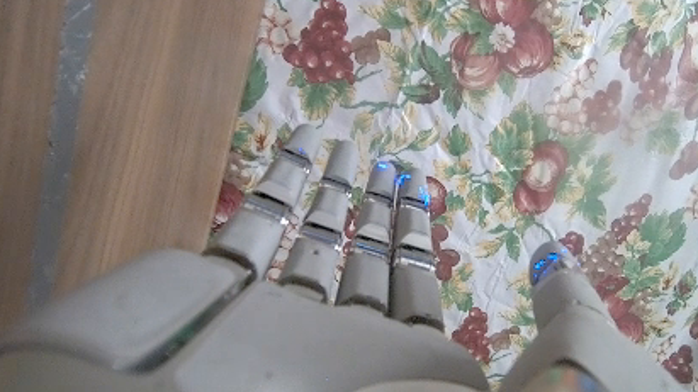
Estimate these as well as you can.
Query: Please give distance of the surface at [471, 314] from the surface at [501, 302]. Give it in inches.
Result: Around 1.9 inches
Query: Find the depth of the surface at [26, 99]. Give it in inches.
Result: Around 8.1 inches
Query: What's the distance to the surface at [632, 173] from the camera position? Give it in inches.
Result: Around 18.0 inches
